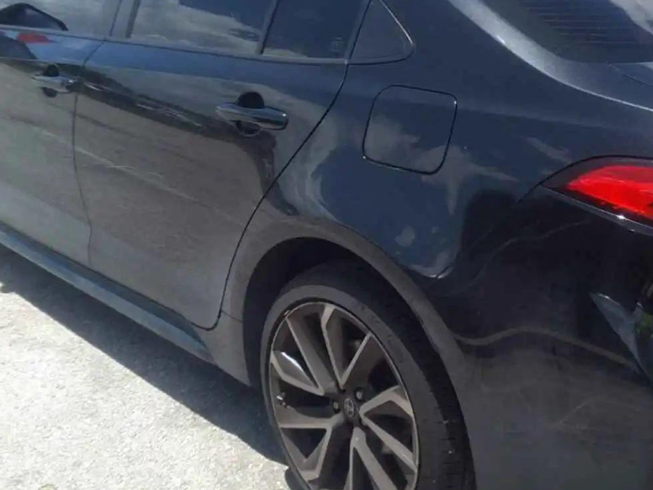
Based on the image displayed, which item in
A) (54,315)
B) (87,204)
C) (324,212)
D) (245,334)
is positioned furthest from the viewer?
(54,315)

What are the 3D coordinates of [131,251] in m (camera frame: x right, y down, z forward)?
(-0.66, 0.02, 3.42)

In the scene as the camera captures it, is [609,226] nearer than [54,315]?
Yes

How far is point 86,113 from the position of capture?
137 inches

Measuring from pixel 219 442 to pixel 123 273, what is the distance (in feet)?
2.21

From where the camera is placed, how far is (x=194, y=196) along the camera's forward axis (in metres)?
3.04

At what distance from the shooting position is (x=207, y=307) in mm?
3122

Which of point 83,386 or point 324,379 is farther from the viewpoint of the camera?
point 83,386

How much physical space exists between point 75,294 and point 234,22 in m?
1.89

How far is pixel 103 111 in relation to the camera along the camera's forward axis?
339 cm

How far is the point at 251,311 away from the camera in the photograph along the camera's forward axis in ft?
9.77

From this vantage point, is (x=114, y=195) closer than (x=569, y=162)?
No

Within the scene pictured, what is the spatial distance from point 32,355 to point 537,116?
2.49 m

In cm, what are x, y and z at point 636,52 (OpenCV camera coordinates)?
(73, -45, 220)

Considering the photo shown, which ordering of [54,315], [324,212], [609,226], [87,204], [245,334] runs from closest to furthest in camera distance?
[609,226], [324,212], [245,334], [87,204], [54,315]

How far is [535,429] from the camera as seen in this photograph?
218 cm

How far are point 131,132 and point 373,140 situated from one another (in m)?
1.13

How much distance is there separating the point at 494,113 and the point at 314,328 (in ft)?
2.88

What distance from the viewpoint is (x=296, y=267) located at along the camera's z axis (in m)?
2.84

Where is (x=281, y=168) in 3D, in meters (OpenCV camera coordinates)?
(-0.12, -0.21, 2.68)

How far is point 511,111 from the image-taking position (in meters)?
2.14

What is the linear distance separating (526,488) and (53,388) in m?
2.00

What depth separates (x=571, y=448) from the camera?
213 centimetres
